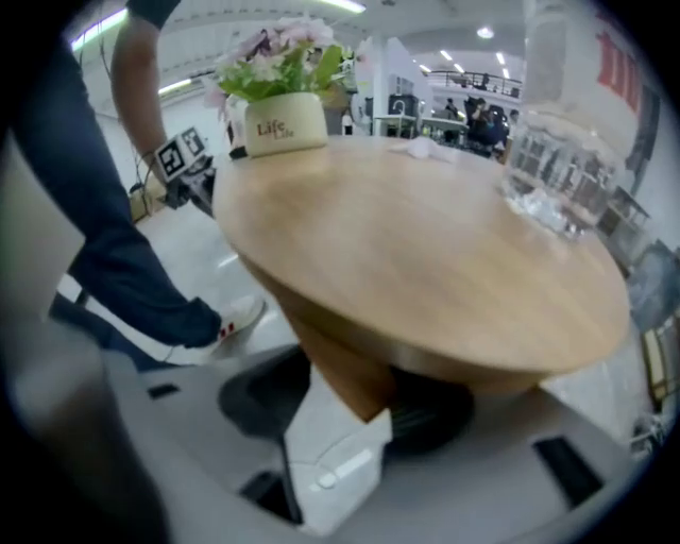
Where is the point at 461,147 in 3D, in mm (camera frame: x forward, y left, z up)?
(1911, -1957, 2001)

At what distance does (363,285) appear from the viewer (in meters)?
0.067

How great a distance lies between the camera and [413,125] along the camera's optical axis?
241.6 cm

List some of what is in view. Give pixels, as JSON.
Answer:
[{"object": "tabletop", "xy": [426, 243]}]

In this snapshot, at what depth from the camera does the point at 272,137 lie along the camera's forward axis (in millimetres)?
172

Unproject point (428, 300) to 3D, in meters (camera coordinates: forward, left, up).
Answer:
(0.062, -0.036, -0.014)

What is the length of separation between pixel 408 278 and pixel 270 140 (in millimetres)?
246

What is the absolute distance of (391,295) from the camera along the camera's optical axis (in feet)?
0.210

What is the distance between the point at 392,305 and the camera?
0.061 m

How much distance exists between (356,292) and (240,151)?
35.5cm

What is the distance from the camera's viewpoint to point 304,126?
171 mm

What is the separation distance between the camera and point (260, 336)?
48.0 cm

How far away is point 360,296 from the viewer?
6.4 centimetres
